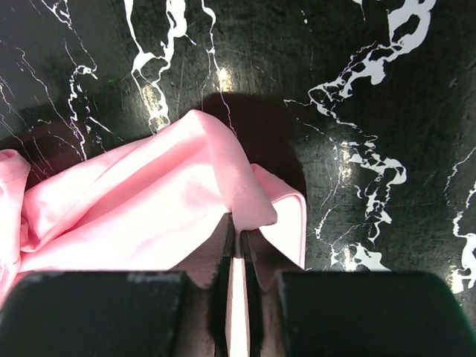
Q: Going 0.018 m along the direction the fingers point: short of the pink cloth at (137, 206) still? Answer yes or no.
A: Yes.
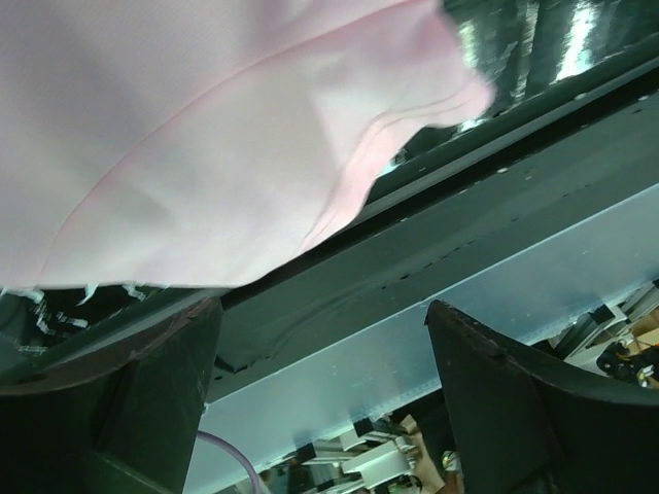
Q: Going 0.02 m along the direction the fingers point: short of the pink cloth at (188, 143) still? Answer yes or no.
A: Yes.
